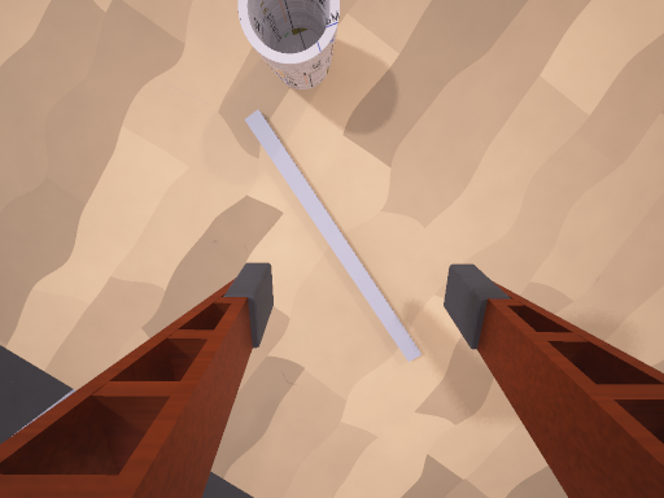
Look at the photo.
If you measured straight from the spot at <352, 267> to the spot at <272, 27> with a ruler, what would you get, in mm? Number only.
156
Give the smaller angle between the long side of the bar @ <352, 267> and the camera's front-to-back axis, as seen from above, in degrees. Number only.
38
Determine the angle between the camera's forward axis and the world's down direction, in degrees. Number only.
11
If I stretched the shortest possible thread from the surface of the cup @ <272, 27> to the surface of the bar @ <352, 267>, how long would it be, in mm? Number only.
23
